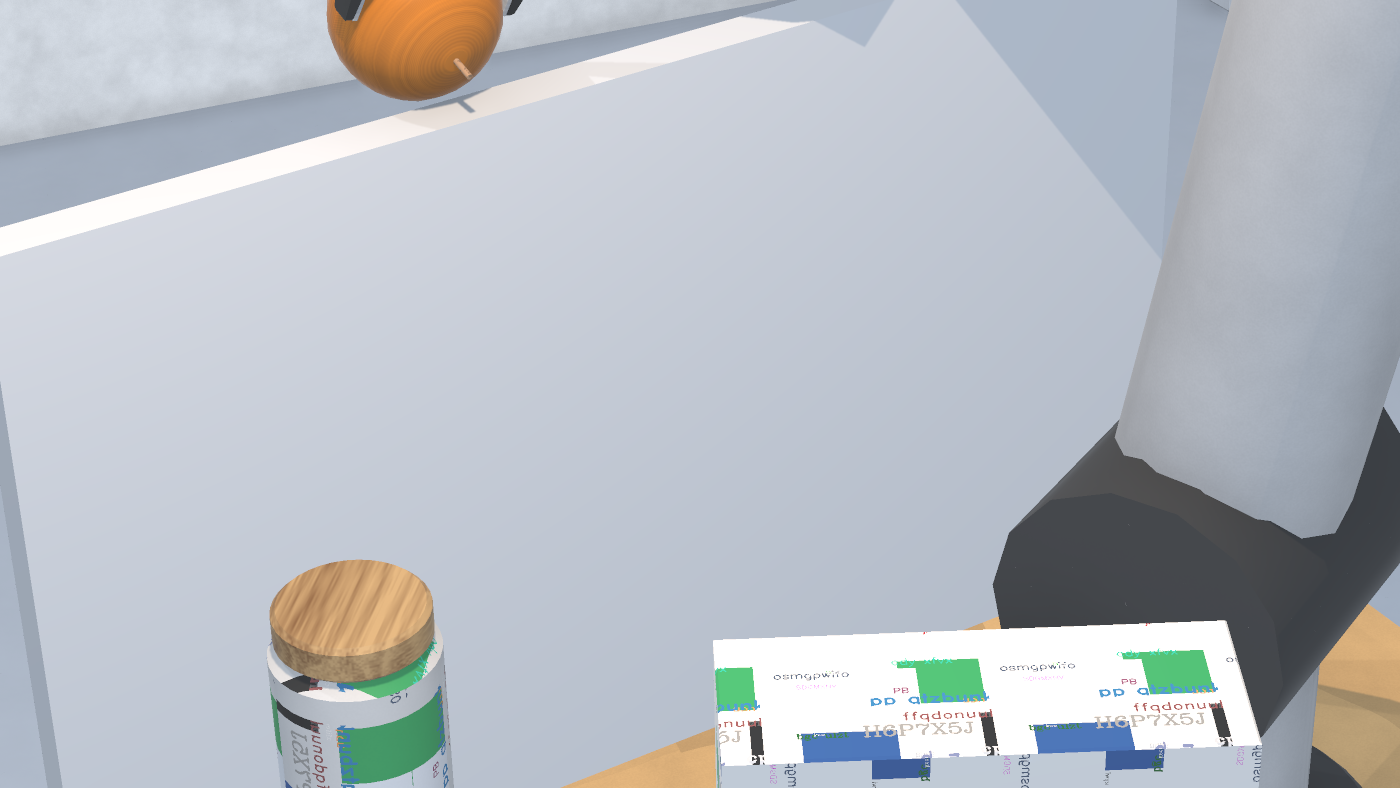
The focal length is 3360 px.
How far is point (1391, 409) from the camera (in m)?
3.208
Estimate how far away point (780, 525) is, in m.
1.457
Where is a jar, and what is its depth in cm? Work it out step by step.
Position in the image: (358, 680)
Edge pixels: (269, 683), (444, 670)
Size in the image = sqrt((444 - 269)**2 + (683 - 670)**2) = 175 px
Real size ~ 6.2 cm
Distance from the camera = focal length * real size / size in the image = 3360 * 6.2 / 175 = 119.0 cm
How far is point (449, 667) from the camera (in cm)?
139.2
